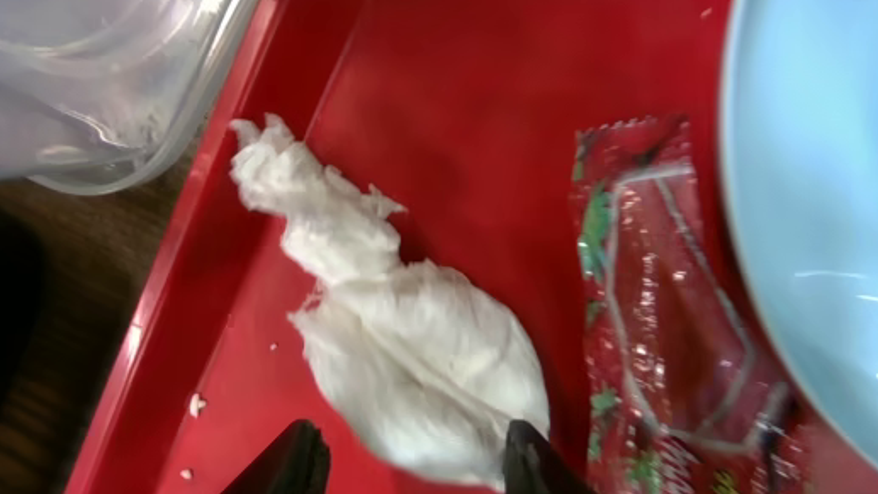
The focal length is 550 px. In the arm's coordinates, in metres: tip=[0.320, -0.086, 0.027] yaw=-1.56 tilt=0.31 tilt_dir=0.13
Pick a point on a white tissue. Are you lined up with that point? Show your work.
White tissue: at (420, 353)
Going straight down, the gripper lands at: (412, 419)
Error right in the image: about 0.001 m
Error up in the image: about 0.011 m
Image right, in the arm's axes = (cos(yaw), sin(yaw)) = (cos(-1.56), sin(-1.56)) = (0.011, -1.000)
Image up, in the arm's axes = (-sin(yaw), cos(yaw)) = (1.000, 0.011)
Move = error right * image right + error up * image up = 0.001 * (0.011, -1.000) + 0.011 * (1.000, 0.011) = (0.011, -0.001) m
New position = tip + move = (0.320, -0.086) + (0.011, -0.001) = (0.331, -0.087) m
Length of the move = sqrt(0.011^2 + (-0.001)^2) = 0.011 m
Lined up (within 0.02 m)? 0.011 < 0.02, so yes
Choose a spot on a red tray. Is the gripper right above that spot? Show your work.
Red tray: at (435, 56)
Going straight down, the gripper lands at: (412, 419)
Error right in the image: about 0.003 m
Error up in the image: about 0.071 m
Image right, in the arm's axes = (cos(yaw), sin(yaw)) = (cos(-1.56), sin(-1.56)) = (0.011, -1.000)
Image up, in the arm's axes = (-sin(yaw), cos(yaw)) = (1.000, 0.011)
Move = error right * image right + error up * image up = 0.003 * (0.011, -1.000) + 0.071 * (1.000, 0.011) = (0.071, -0.002) m
New position = tip + move = (0.320, -0.086) + (0.071, -0.002) = (0.391, -0.088) m
Length of the move = sqrt(0.071^2 + (-0.002)^2) = 0.071 m
Lined up (within 0.02 m)? 0.071 >= 0.02, so no
